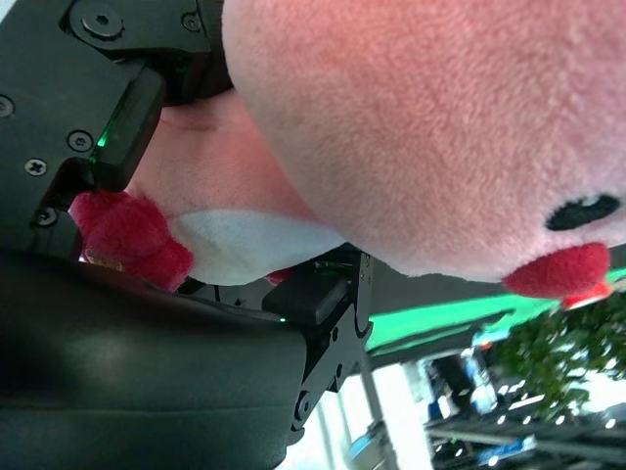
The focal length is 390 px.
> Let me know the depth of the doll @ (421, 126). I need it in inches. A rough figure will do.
about 3 inches
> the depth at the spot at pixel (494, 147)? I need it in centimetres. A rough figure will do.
about 7 centimetres
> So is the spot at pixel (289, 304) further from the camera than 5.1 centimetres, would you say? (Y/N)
Y
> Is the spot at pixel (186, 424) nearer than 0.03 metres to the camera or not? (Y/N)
N
